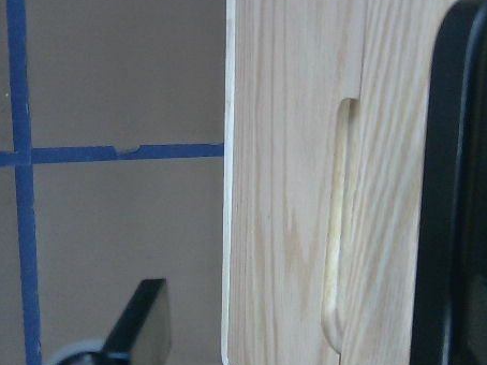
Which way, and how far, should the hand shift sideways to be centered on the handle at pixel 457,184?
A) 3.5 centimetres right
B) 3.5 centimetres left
A
